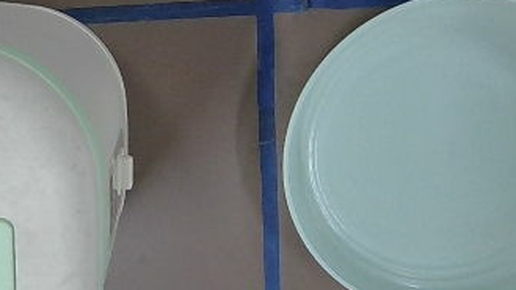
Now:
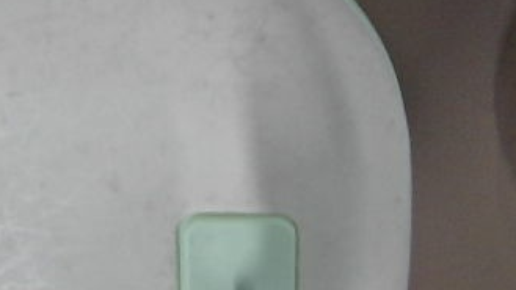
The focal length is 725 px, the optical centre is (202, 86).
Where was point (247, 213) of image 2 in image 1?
out of view
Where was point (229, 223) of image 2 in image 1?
out of view
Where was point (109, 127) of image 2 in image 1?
out of view
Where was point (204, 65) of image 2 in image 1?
out of view
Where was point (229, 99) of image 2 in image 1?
out of view
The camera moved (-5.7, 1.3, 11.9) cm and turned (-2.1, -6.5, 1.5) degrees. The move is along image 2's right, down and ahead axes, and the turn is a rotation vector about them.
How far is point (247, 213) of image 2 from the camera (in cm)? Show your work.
Same point in image 1: out of view, so can't triangulate
Depth ≈ 15.4 cm
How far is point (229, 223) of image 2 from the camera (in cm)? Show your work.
Same point in image 1: out of view, so can't triangulate
Depth ≈ 15.4 cm
